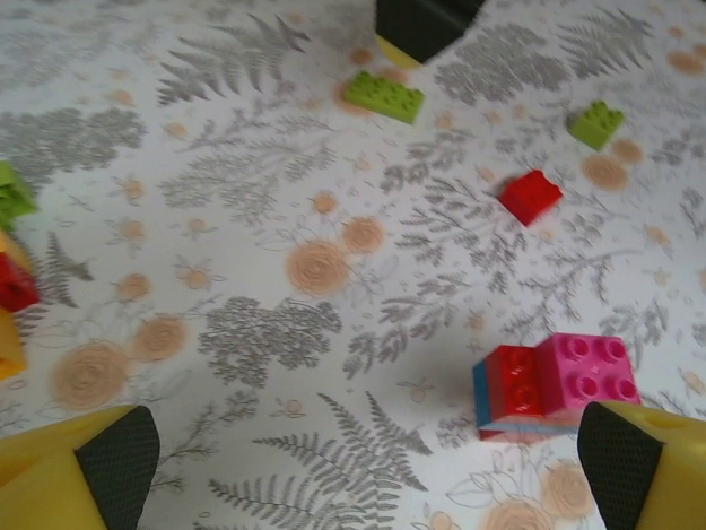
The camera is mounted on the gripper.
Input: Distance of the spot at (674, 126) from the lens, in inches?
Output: Its depth is about 16.1 inches.
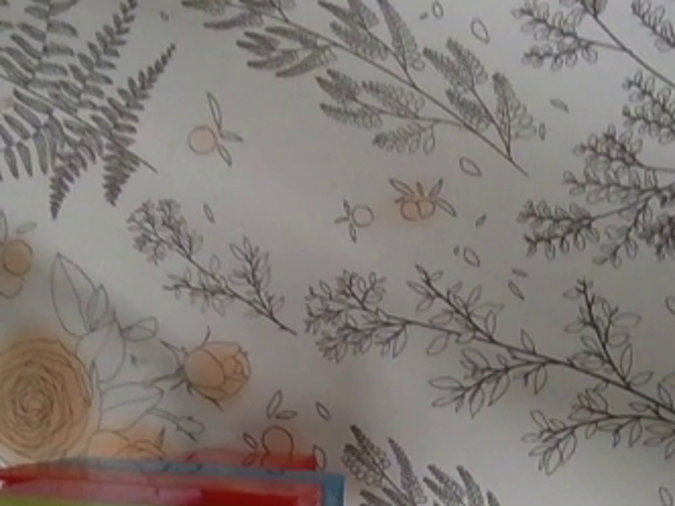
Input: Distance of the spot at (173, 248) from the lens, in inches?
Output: Its depth is about 8.9 inches.
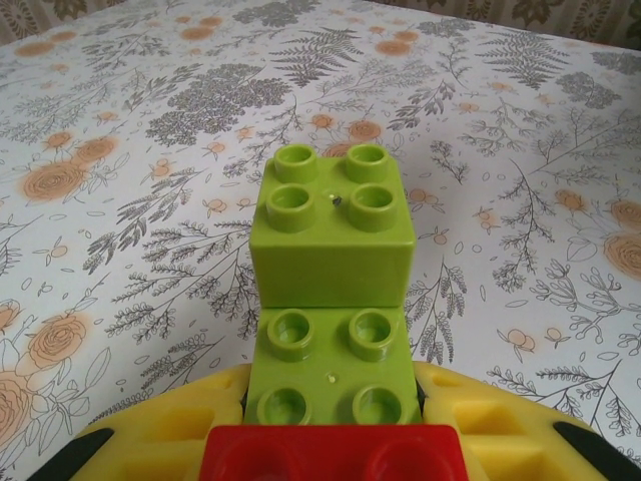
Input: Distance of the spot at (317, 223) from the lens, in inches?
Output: Its depth is about 3.0 inches.
